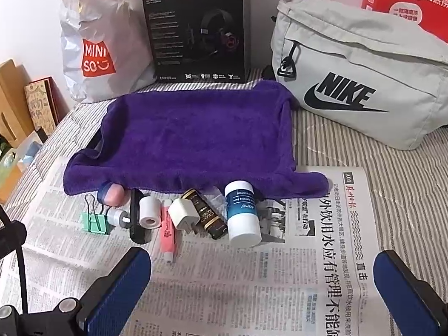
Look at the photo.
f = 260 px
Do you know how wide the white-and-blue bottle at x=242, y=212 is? Around 3.6 centimeters
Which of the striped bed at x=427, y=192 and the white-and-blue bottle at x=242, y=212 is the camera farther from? The striped bed
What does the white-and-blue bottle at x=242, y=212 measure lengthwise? Around 8.2 centimeters
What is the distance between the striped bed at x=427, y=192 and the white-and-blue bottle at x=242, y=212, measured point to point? Around 28.9 centimeters
